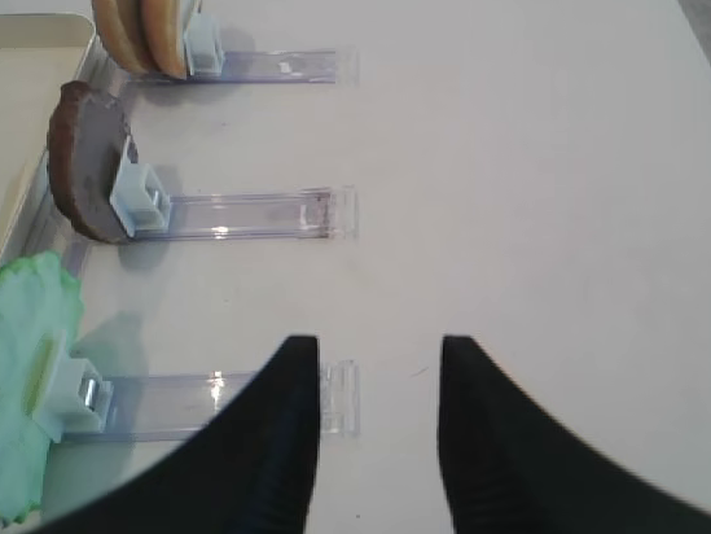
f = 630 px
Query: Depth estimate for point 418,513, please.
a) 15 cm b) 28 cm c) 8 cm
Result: b
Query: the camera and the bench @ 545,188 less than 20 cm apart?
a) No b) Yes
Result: a
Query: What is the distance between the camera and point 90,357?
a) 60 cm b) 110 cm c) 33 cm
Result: c
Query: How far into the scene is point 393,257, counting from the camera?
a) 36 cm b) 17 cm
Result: a
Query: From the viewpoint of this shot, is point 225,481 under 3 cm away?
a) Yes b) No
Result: b
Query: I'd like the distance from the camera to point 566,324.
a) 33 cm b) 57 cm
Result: a
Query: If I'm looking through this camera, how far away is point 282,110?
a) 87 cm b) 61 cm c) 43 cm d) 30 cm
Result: c
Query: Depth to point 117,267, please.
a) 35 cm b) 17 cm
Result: a
